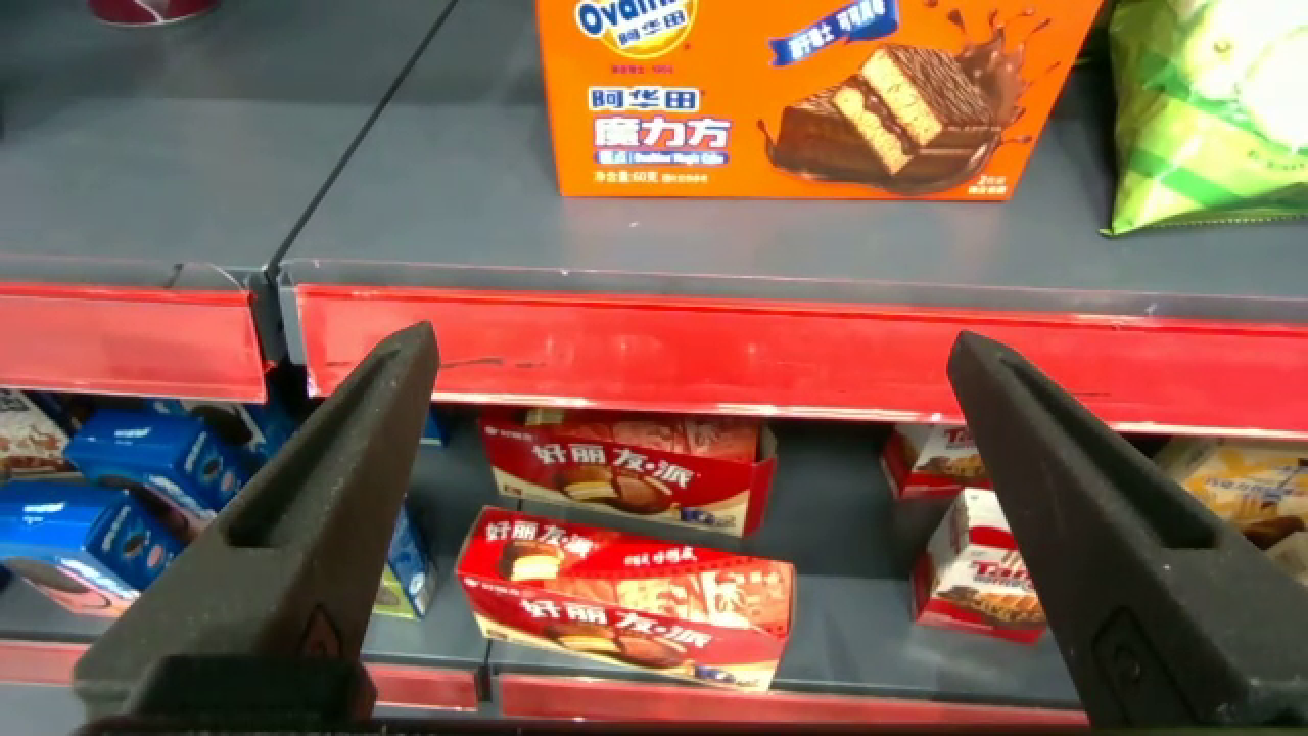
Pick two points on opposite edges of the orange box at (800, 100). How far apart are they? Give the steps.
Actual size: about 17.8 cm
Edge pixels: (548, 100), (1055, 100)
Apparent size = 1055 - 548 = 507 px
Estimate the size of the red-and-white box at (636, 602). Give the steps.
Actual size: about 24.4 cm
Edge pixels: (457, 568), (789, 631)
Apparent size = sqrt((789 - 457)^2 + (631 - 568)^2) = 338 px
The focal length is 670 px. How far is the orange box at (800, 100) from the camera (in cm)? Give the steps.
Depth = focal length * actual size / apparent size = 670 * 17.8 / 507 = 23.5 cm
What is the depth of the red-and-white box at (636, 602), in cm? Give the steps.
Depth = focal length * actual size / apparent size = 670 * 24.4 / 338 = 48.4 cm
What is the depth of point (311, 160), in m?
0.29
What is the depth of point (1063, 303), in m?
0.23
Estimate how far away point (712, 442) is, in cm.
56.5
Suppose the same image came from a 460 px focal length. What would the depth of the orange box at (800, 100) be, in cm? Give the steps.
Depth = focal length * actual size / apparent size = 460 * 17.8 / 507 = 16.1 cm
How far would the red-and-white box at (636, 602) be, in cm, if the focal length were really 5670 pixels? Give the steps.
Depth = focal length * actual size / apparent size = 5670 * 24.4 / 338 = 409.3 cm
